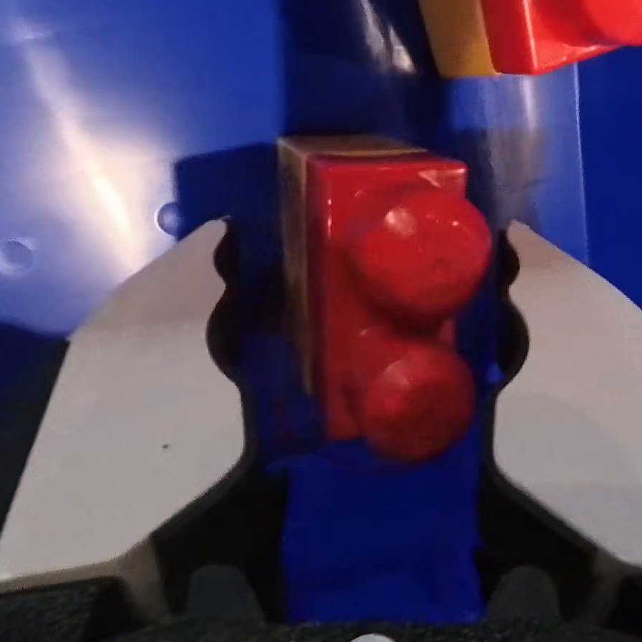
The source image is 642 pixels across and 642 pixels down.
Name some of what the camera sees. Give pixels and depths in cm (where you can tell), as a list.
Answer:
- red two-stud block [392, 322]: 11.8 cm
- yellow block [293, 254]

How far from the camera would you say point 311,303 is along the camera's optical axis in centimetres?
13.3

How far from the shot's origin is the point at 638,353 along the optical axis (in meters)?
0.08

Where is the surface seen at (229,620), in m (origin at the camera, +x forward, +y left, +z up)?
(0.058, 0.008, -0.028)

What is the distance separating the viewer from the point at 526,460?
0.07m

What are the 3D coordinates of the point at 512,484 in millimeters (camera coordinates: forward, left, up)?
(69, -23, -19)

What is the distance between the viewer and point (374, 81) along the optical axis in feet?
0.54

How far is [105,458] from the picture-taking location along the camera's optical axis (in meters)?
0.08

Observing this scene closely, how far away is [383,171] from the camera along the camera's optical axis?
0.377 ft

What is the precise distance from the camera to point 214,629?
0.06 metres

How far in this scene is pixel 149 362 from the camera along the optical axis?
0.09m
